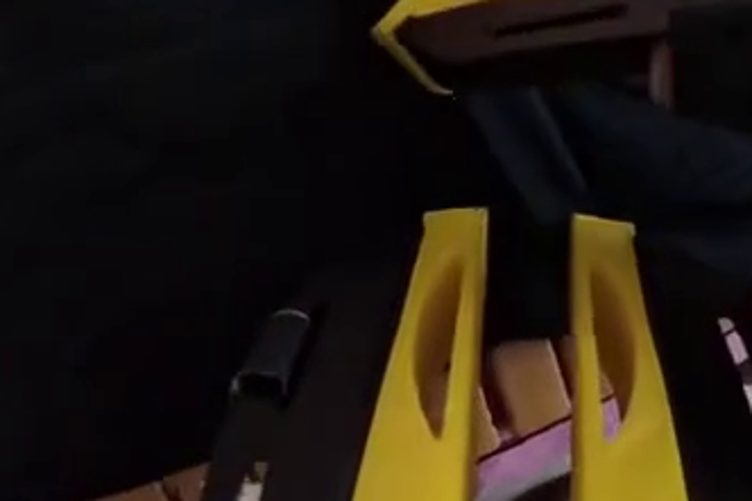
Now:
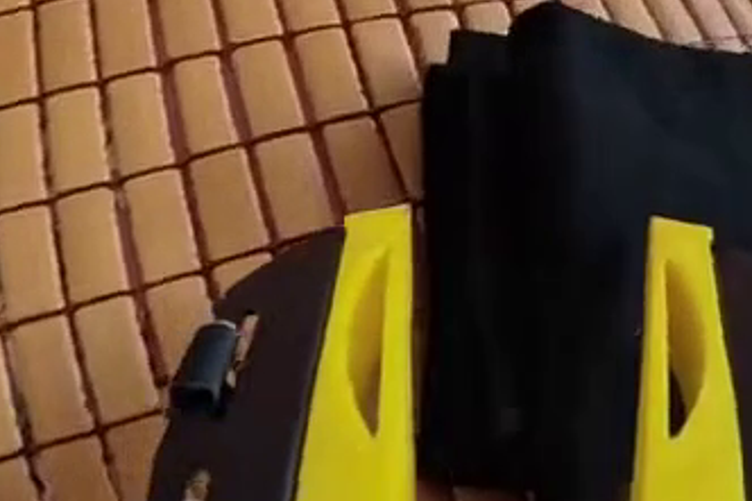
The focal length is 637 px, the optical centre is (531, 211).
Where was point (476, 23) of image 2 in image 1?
out of view
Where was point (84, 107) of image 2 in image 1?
out of view
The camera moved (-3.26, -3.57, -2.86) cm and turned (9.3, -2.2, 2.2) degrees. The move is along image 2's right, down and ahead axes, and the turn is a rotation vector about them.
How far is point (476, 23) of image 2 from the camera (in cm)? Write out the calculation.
In image 1: out of view, so can't triangulate
Depth: about 24.9 cm
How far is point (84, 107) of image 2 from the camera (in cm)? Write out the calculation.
In image 1: out of view, so can't triangulate
Depth: about 18.6 cm
